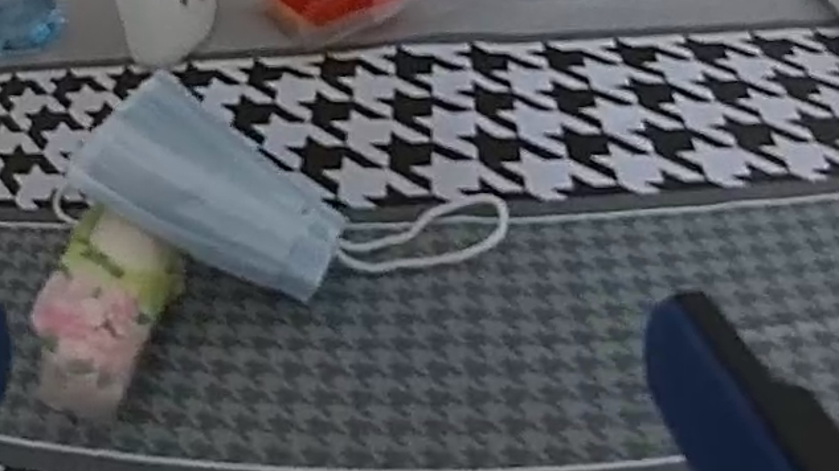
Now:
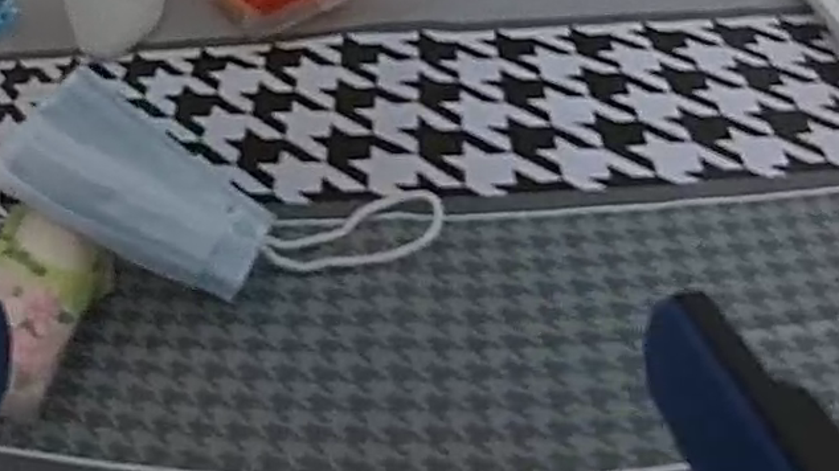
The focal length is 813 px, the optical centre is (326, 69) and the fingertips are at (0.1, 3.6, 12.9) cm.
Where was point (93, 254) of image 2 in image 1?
[168, 257]
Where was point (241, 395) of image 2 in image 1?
[320, 391]
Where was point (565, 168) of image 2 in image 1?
[620, 173]
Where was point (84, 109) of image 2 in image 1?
[163, 113]
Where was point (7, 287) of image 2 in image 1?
[86, 289]
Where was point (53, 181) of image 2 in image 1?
[134, 185]
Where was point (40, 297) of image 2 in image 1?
[119, 298]
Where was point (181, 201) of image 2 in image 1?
[258, 205]
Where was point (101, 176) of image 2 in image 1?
[181, 180]
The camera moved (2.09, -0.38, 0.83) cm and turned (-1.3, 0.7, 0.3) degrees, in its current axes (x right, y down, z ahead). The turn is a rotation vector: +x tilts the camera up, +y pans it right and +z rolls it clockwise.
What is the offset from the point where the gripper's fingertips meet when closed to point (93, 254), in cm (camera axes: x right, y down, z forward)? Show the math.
In image 1: (168, 257)
Lens distortion: too large to triangulate
Estimated depth: about 25.5 cm
Right of the camera: about -7.7 cm
Down from the camera: about 6.1 cm
Offset = (right, down, depth) - fingertips = (-7.7, 6.1, 25.5) - (0.1, 3.6, 12.9) = (-7.8, 2.5, 12.6) cm
Would the fingertips close on that exact spot? no
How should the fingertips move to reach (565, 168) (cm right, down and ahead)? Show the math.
In image 1: (620, 173)
Lens distortion: too large to triangulate
Estimated depth: about 29.1 cm
Right of the camera: about 8.9 cm
Down from the camera: about 3.7 cm
Offset = (right, down, depth) - fingertips = (8.9, 3.7, 29.1) - (0.1, 3.6, 12.9) = (8.8, 0.1, 16.2) cm
Would the fingertips close on that exact spot? no
